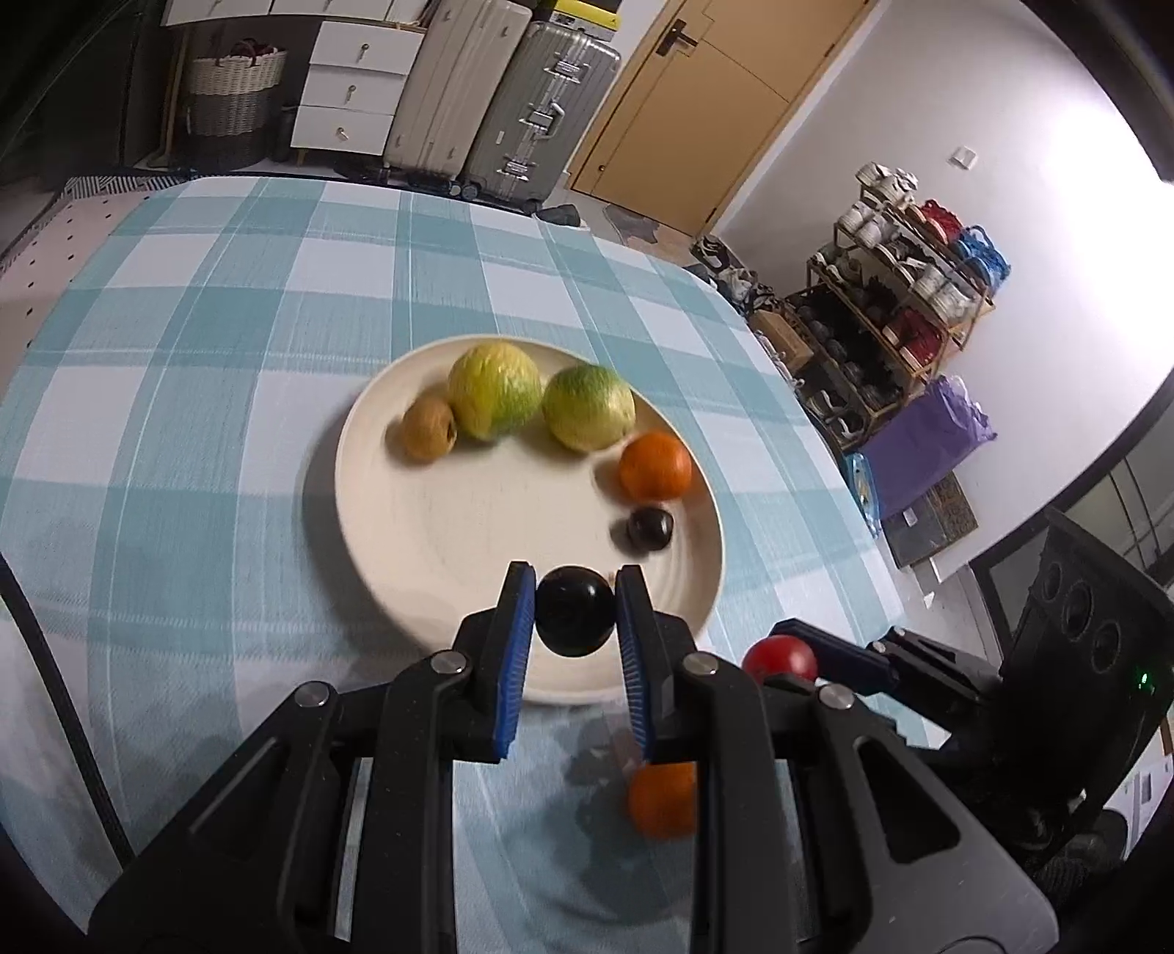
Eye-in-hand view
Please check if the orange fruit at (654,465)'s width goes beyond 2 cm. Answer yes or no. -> Yes.
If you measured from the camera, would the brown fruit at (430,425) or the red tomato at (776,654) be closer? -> The red tomato.
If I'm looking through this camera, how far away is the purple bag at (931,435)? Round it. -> 111 cm.
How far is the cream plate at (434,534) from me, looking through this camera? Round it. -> 19 cm.
